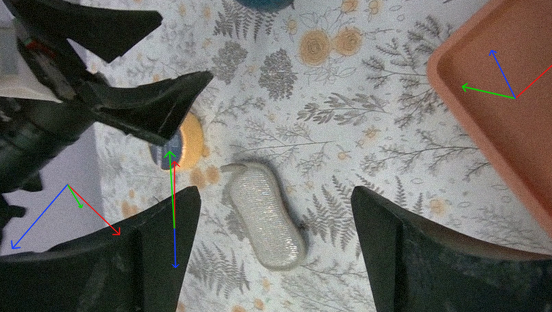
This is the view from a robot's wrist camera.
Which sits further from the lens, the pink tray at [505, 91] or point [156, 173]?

point [156, 173]

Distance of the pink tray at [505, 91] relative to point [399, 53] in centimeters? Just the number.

9.6

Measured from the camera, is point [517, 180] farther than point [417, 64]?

No

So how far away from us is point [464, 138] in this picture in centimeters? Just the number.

26.5

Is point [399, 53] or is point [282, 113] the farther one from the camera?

point [282, 113]

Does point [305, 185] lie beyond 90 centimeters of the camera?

No

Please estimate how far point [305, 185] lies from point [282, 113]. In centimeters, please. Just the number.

9.6

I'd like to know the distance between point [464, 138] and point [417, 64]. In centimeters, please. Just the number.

8.1

